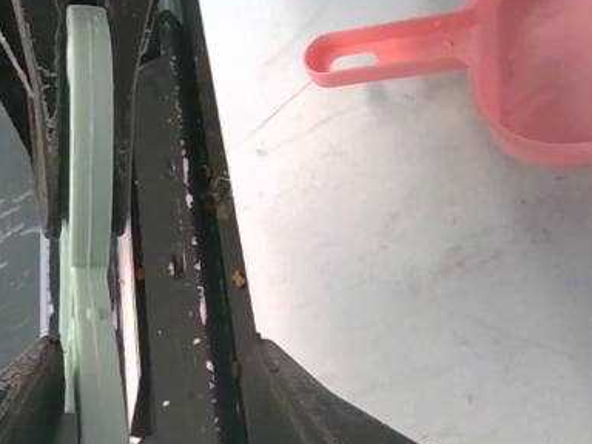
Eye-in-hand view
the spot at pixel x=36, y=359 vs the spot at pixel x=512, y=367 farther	The spot at pixel x=512, y=367
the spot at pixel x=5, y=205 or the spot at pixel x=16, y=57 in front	The spot at pixel x=16, y=57
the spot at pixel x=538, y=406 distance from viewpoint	287 millimetres
